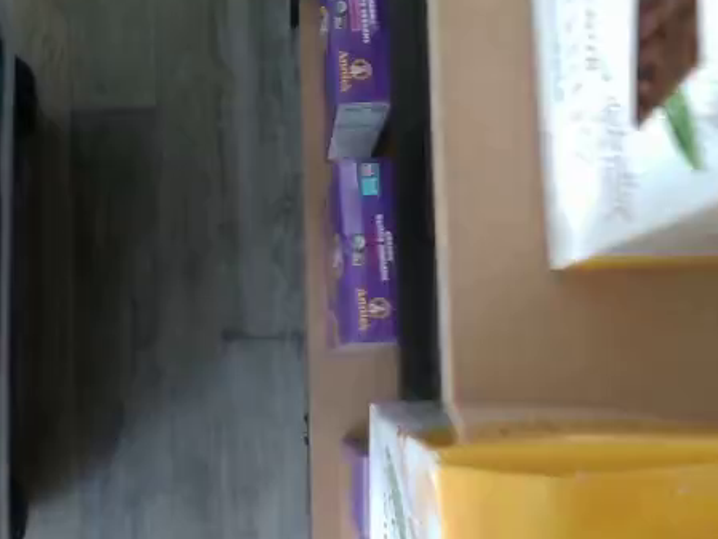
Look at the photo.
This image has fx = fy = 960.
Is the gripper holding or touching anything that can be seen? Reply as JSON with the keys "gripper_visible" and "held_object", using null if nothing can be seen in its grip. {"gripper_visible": false, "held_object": null}
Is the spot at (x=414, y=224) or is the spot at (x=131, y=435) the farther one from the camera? The spot at (x=131, y=435)
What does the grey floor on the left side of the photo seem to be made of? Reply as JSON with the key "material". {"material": "wood or wood-look planks"}
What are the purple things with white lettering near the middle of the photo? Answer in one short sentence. They are purple Annie's food boxes.
